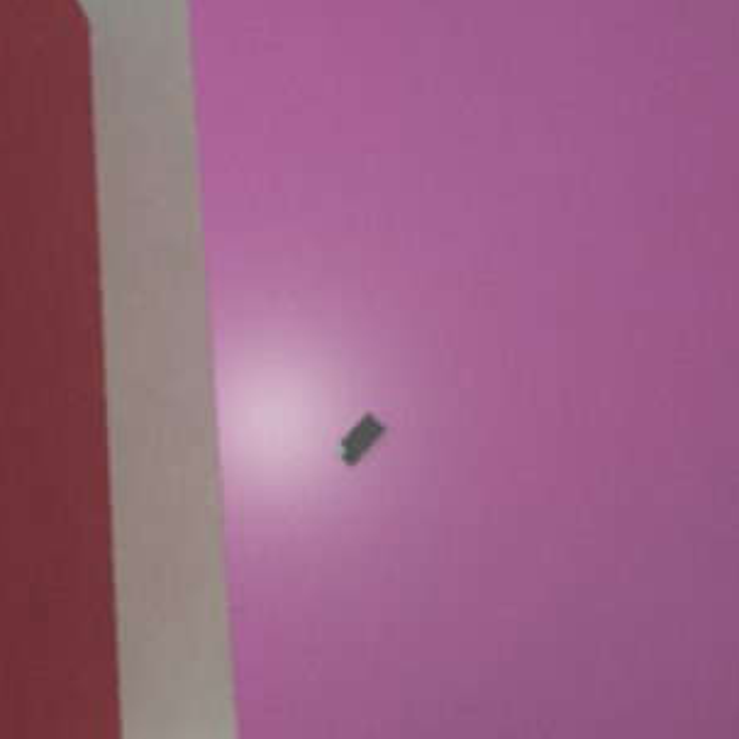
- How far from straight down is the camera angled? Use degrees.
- 12 deg
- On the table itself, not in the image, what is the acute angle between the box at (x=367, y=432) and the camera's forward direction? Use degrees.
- 40 deg
